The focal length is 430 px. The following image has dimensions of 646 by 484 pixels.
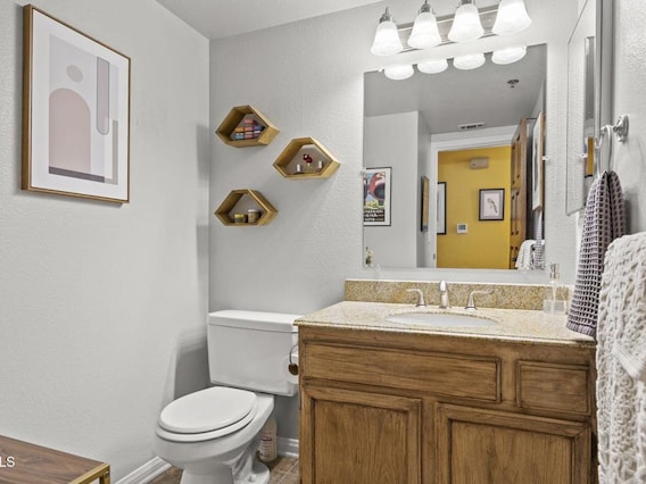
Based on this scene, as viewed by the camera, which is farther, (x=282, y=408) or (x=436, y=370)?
(x=282, y=408)

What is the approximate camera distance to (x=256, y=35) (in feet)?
8.00

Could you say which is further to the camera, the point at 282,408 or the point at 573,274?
the point at 282,408

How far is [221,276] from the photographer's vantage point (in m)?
2.53

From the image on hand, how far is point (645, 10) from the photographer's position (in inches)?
40.2

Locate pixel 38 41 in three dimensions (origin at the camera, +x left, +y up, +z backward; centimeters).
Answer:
(104, 74, -159)

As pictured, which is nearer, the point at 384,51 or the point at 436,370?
the point at 436,370

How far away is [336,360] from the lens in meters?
1.62

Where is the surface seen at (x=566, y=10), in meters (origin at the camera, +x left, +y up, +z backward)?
(-1.06, 1.00, -1.84)

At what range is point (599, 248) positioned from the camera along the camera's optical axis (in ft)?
3.83

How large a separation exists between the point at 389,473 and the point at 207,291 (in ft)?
4.84

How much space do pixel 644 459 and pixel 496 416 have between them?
0.84 m

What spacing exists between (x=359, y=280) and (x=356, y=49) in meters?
1.19

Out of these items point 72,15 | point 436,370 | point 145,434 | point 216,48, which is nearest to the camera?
point 436,370

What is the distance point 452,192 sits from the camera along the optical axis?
202cm

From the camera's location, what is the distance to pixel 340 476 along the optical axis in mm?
1628

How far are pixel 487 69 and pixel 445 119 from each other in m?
0.29

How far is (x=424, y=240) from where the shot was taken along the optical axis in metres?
2.08

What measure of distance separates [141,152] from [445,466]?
6.14 feet

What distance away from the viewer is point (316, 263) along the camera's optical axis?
2.29 meters

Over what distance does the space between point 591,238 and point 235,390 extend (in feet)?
5.31

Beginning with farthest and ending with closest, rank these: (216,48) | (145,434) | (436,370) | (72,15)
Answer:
(216,48) > (145,434) > (72,15) > (436,370)

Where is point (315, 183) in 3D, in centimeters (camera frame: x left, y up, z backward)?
(4, 31, -228)
